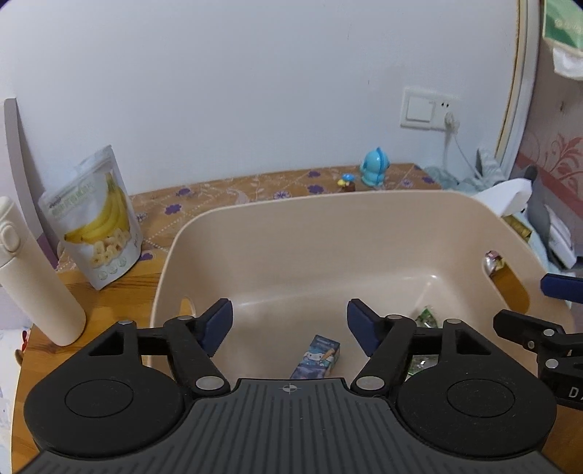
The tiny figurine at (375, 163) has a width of 1.7 in.
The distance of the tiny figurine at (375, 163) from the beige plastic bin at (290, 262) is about 11.1 in.
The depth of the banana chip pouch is 10.4 in.
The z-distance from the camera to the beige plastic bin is 10.6 in.
